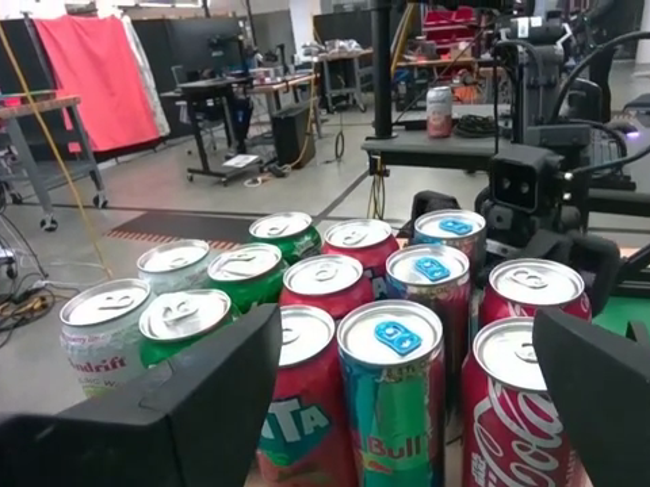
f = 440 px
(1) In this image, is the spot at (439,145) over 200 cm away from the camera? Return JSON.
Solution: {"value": false}
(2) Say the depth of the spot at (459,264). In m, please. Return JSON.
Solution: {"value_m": 0.263}
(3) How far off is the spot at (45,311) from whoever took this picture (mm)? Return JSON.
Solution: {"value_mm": 2641}
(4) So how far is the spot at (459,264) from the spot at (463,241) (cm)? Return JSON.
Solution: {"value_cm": 4.4}
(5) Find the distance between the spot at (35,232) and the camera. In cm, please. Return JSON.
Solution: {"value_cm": 382.7}
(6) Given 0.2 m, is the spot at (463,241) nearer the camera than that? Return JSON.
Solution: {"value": false}
